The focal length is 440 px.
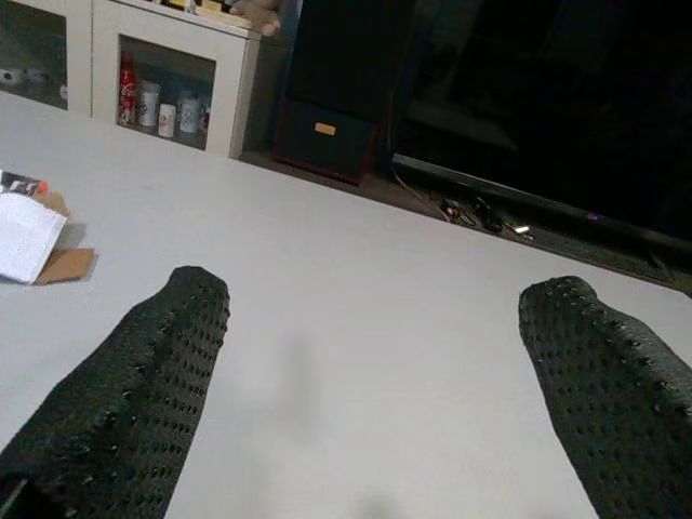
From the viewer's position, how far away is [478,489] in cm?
23.1

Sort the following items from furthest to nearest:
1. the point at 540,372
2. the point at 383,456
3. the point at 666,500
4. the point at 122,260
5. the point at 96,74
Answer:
the point at 96,74
the point at 122,260
the point at 383,456
the point at 540,372
the point at 666,500

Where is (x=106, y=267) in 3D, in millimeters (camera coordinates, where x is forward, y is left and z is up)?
(321, 176, -9)

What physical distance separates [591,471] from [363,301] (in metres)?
0.302

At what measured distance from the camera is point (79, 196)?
41.3cm

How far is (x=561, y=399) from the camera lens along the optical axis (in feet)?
0.281

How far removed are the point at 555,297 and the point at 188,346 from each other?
0.073 m

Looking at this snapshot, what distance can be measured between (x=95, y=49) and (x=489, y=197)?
105.3cm

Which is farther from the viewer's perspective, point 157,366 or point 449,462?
point 449,462

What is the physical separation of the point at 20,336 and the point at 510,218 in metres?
1.137

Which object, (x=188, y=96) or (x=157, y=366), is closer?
(x=157, y=366)

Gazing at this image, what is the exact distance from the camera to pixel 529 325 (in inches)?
3.90

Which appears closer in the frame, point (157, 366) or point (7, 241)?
point (157, 366)

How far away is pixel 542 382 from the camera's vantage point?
3.72 inches

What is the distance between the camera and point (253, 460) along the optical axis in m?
0.211

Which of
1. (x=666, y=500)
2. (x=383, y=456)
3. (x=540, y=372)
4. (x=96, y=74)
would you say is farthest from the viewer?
(x=96, y=74)

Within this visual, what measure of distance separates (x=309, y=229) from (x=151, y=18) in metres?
0.786

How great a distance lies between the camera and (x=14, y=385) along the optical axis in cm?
21.3

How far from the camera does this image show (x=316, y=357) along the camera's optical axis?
0.294 meters

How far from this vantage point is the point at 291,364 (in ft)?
0.919

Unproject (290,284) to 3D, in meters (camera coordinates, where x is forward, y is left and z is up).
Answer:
(0.370, 0.047, -0.025)

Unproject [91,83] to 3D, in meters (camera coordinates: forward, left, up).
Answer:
(1.035, 0.606, 0.409)

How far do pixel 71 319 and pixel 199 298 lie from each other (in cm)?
23.0
